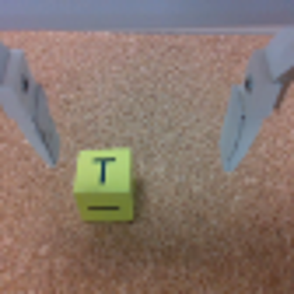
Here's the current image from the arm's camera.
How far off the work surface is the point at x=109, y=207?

about 0.6 inches

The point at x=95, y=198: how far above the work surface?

about 1.0 inches

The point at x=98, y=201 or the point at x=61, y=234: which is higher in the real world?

the point at x=98, y=201

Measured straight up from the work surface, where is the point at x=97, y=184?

about 1.3 inches

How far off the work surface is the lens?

about 8.4 inches

